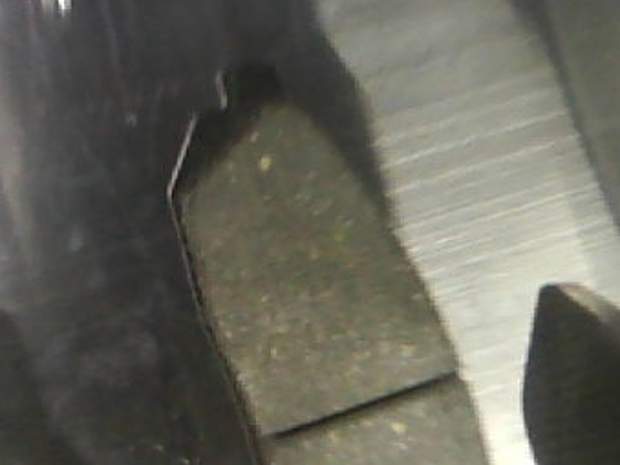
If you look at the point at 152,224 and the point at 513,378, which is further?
the point at 152,224

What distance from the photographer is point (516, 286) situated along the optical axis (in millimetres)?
163

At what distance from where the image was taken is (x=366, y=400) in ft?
0.487

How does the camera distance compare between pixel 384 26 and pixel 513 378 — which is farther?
pixel 384 26

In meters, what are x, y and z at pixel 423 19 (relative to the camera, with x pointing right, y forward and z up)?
(0.020, 0.161, 0.038)

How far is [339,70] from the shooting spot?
15.7 cm

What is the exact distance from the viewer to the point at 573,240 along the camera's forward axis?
165 millimetres

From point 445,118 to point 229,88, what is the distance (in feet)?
0.127

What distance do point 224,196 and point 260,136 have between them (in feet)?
0.038

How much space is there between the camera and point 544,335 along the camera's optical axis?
0.113 meters

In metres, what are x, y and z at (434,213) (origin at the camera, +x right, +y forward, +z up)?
(0.021, 0.161, 0.003)

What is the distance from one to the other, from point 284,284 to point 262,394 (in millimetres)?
18

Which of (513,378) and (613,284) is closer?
(513,378)

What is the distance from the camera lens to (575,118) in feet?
0.543

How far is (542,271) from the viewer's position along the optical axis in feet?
0.538

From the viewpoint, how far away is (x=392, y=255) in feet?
0.484

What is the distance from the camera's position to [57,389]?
15.1cm

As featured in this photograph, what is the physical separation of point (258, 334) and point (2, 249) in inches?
1.77

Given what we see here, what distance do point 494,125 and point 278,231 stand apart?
0.147 feet

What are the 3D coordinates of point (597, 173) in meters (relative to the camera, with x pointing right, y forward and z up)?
(0.051, 0.166, 0.011)

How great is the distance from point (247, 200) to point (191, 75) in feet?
0.080
